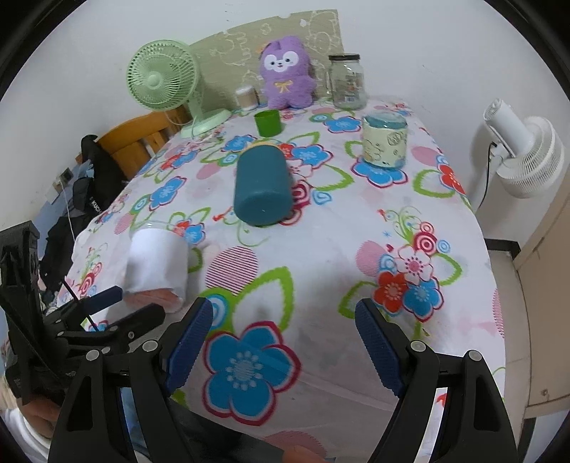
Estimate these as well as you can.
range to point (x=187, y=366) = 0.075 metres
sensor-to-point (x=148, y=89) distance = 0.376 metres
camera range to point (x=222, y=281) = 0.216 metres
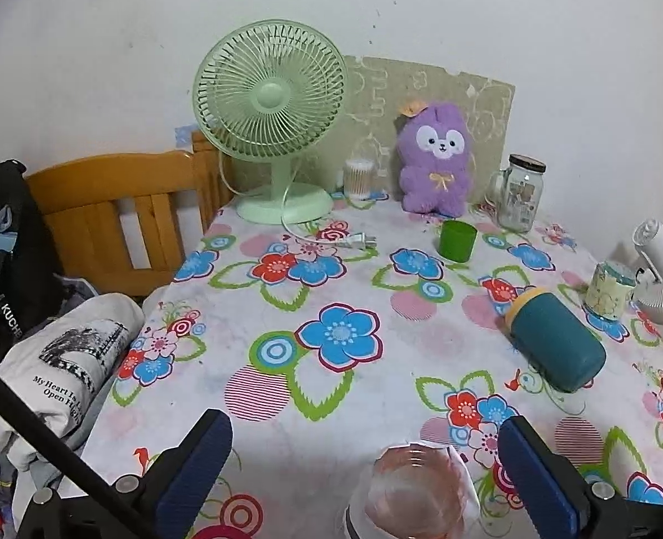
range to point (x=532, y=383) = 0.275 metres
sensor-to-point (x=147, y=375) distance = 0.281 metres
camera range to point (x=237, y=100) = 0.414 metres
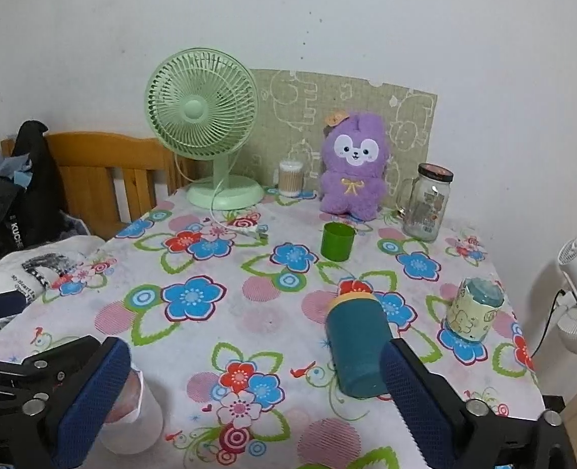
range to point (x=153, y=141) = 0.735 metres
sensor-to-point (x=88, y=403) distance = 0.066 metres
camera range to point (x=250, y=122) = 0.532 metres
